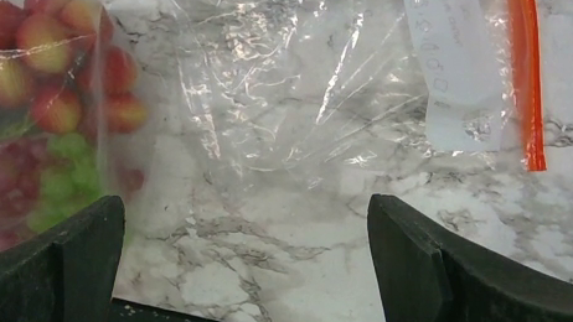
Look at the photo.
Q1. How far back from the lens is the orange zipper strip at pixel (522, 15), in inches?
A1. Around 14.0 in.

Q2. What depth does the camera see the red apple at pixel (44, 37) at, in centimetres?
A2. Around 31.1 cm.

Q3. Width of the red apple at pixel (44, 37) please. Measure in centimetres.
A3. Around 3.2 cm.

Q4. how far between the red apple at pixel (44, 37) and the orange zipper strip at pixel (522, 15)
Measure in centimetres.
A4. Around 33.5 cm.

